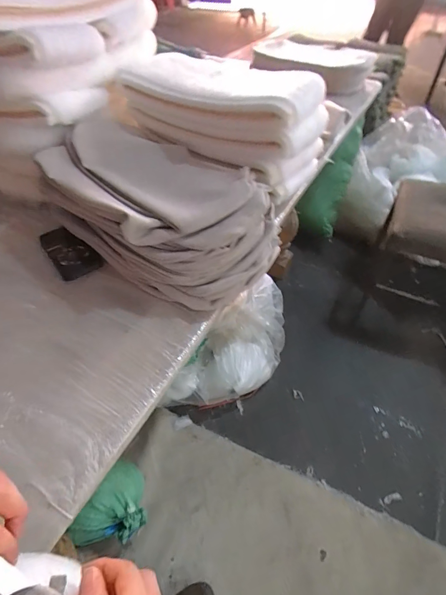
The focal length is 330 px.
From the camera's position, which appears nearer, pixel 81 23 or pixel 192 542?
pixel 81 23

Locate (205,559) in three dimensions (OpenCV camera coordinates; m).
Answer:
(-0.049, 0.755, 0.960)

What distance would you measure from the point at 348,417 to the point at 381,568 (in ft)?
1.431

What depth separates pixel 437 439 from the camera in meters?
1.149

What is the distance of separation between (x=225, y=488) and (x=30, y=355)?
2.670ft

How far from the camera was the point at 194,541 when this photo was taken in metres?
0.990

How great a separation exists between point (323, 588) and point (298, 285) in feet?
3.694

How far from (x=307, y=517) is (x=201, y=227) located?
943 mm

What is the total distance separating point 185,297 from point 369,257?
4.268 feet

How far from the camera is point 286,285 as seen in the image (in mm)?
1638

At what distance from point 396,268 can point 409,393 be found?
23.95 inches

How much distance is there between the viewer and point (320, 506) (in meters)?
1.019

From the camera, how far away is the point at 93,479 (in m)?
0.428

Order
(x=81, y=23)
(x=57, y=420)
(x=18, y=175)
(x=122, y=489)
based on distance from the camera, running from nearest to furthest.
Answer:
(x=57, y=420) < (x=81, y=23) < (x=18, y=175) < (x=122, y=489)

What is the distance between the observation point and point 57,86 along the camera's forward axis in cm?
68.6

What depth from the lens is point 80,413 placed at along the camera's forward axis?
47.3 centimetres

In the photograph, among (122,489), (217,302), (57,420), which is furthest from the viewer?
(122,489)

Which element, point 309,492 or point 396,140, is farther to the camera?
point 396,140

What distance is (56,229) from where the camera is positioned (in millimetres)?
741

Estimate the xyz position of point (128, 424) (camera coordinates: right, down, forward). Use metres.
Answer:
(-0.136, 0.181, 0.478)

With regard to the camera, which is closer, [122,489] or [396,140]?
[122,489]

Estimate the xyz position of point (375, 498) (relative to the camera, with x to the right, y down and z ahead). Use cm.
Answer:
(47.3, 62.5, 103.3)

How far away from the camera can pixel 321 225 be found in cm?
167.0
